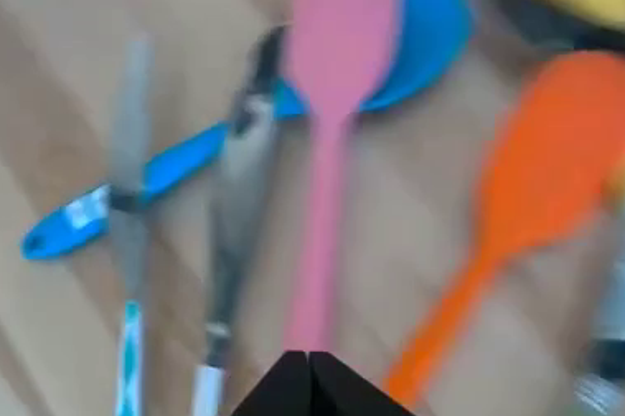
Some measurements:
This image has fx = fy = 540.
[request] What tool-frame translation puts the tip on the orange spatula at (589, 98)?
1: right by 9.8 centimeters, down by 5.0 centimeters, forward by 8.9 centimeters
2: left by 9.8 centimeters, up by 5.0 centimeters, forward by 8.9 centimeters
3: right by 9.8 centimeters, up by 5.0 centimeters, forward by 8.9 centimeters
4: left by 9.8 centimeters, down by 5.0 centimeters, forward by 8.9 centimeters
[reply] 3
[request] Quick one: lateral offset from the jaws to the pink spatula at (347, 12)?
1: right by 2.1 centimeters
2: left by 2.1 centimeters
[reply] 1
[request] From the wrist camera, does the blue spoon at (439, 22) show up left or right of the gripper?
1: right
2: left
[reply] 1
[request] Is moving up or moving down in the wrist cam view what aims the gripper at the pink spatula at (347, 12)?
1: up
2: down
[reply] 1
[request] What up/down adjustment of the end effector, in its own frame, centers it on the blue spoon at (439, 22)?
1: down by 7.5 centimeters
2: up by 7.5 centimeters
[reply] 2
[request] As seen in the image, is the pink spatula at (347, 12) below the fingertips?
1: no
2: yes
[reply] 1
